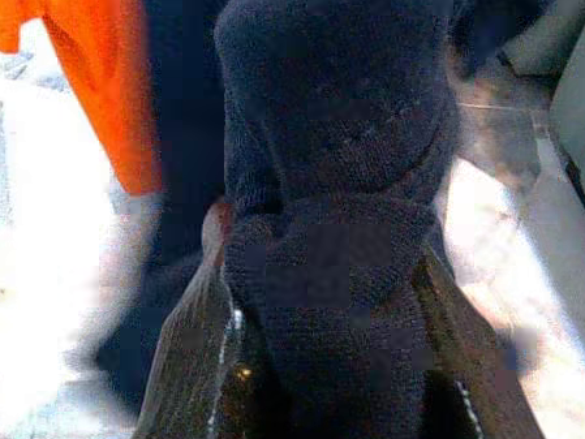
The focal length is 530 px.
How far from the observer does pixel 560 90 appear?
1036 millimetres

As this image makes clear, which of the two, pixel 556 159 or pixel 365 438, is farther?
pixel 556 159

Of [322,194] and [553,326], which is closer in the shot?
[322,194]

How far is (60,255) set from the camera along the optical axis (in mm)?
865

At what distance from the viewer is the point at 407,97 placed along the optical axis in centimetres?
6.8

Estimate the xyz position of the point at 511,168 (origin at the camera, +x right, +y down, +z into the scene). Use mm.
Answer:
(436, -102, 1069)

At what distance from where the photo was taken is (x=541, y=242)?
3.187 ft

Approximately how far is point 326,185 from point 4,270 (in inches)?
35.93

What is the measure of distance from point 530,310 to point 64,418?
0.74m

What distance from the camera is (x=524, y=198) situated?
1026mm

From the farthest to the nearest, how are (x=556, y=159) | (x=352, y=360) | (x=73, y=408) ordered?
(x=556, y=159) → (x=73, y=408) → (x=352, y=360)

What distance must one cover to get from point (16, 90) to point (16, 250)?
1.322 ft

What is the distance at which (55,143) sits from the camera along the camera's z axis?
1.00 meters

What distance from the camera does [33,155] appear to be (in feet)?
3.20

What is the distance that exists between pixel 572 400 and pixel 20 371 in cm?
82.1

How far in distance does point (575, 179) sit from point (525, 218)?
14.8 centimetres

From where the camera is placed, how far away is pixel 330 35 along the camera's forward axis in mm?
65

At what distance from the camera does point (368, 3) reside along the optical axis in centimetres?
6.4

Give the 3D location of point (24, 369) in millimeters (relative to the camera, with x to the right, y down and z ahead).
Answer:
(-393, 219, 757)

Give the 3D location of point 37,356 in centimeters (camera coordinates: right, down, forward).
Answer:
(-37.9, 20.3, 77.0)

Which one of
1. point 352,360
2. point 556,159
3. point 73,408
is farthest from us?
point 556,159

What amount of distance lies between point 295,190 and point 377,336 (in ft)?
0.07

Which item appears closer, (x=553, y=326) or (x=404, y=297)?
(x=404, y=297)
